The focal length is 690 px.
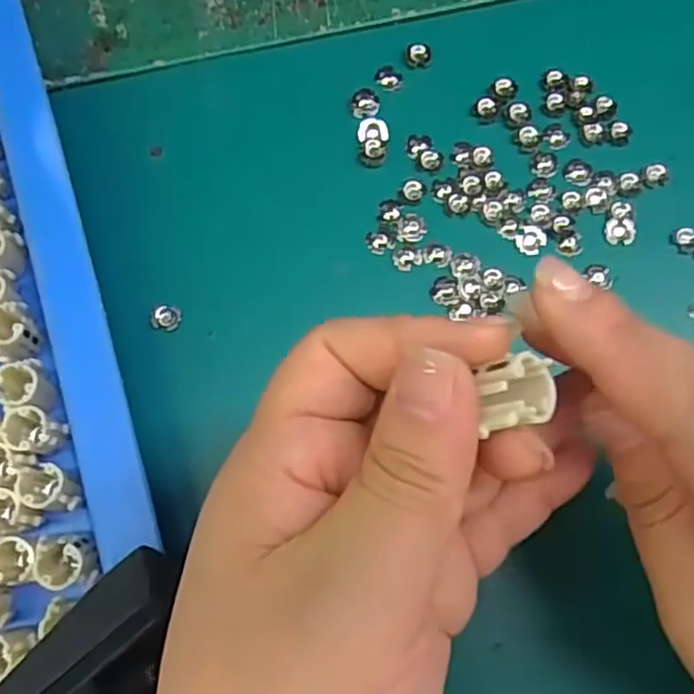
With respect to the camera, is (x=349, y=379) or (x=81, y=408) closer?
(x=349, y=379)

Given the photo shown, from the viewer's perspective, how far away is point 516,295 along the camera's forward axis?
0.832 ft

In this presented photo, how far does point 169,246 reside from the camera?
262mm

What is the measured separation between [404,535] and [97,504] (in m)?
0.11

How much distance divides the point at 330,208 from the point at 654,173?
0.12 metres

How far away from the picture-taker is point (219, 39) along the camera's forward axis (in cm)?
27.9

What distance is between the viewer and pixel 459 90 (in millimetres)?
275

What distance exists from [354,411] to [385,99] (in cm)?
16.5

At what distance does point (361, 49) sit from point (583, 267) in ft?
0.40

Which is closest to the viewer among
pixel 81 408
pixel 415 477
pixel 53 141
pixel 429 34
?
pixel 415 477

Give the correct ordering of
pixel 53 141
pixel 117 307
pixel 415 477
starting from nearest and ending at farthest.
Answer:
pixel 415 477 < pixel 53 141 < pixel 117 307

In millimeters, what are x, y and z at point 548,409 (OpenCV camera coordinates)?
(41, 13, 140)

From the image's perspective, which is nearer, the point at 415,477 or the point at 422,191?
the point at 415,477

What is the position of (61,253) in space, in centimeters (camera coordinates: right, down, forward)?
(-8.9, -2.9, 21.6)

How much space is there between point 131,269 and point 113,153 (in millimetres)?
47

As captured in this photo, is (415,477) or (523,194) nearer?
(415,477)

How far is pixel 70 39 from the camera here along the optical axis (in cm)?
27.8

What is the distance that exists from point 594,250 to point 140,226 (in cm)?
17.0

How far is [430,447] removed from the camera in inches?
5.31

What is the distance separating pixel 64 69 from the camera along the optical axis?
27.5 centimetres

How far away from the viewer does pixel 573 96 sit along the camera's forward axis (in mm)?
272

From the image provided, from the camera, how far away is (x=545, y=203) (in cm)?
26.1

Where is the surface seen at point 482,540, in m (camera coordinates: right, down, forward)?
(0.034, 0.048, 0.174)
